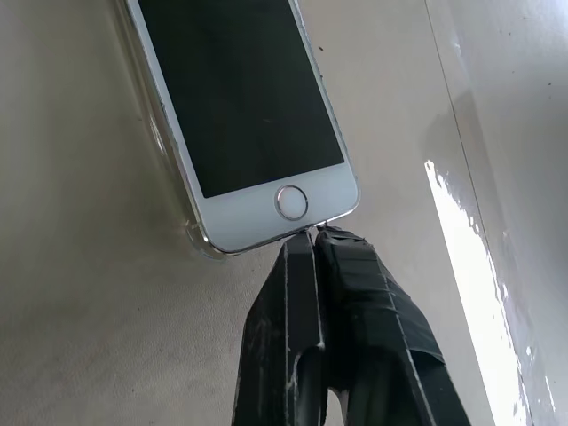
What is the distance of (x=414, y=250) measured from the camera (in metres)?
0.152

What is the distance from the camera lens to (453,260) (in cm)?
16.7

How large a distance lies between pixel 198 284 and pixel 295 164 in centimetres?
4.6

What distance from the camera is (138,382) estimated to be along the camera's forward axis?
8.9cm

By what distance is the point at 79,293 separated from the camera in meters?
0.085

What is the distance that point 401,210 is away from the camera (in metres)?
0.151

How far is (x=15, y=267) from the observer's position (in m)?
0.079

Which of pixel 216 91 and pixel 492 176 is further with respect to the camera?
pixel 492 176

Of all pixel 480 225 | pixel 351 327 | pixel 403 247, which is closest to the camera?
pixel 351 327

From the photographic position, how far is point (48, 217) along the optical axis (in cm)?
8.4

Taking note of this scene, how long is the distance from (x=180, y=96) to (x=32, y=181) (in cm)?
4.1

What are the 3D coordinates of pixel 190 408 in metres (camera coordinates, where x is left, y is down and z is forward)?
(0.024, 0.054, 0.095)

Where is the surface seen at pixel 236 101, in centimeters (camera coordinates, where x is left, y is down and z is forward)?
(1.2, -3.2, 9.9)

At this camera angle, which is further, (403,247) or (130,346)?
(403,247)

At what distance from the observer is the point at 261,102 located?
0.343ft

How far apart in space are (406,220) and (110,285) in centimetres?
11.8

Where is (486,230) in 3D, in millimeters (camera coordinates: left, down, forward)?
(-110, 9, 185)

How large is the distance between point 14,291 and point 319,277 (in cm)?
6.9

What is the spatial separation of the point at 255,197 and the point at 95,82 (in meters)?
0.053

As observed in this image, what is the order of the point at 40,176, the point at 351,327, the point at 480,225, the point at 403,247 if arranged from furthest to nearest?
the point at 480,225
the point at 403,247
the point at 40,176
the point at 351,327

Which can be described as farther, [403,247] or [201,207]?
[403,247]

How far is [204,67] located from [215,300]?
0.066m

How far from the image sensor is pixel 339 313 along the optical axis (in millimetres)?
64
